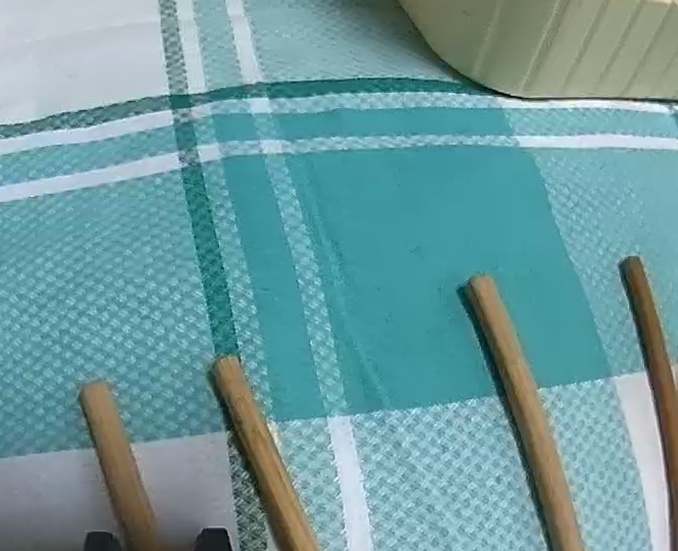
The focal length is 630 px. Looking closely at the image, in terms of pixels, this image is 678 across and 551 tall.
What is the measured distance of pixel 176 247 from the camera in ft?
0.476

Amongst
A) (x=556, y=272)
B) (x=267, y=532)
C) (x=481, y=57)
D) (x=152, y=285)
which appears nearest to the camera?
(x=267, y=532)

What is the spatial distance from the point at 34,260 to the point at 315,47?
0.349 ft

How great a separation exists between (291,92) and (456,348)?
0.084 m

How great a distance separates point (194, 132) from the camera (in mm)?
163

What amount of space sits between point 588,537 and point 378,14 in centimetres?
16.5

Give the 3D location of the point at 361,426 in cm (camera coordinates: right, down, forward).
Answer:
(0.5, 3.1, 13.1)

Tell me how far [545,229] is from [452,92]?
0.166ft

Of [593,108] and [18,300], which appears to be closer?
[18,300]

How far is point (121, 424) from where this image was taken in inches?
4.82

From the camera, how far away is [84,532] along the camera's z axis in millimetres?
110

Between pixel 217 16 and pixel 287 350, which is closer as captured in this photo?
pixel 287 350

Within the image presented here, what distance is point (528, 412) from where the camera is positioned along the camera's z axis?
0.136m

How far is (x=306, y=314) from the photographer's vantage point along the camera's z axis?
0.142m

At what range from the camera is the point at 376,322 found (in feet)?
0.472

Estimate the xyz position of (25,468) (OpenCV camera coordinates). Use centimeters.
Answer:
(-6.4, 3.9, 11.4)

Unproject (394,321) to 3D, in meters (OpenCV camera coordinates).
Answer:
(0.013, 0.010, 0.145)

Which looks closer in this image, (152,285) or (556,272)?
(152,285)

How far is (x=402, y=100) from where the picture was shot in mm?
181

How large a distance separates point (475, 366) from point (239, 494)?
0.200ft

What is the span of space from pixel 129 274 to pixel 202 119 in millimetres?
51

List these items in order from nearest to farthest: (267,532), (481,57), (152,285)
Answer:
(267,532) → (152,285) → (481,57)

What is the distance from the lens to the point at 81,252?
14.1cm
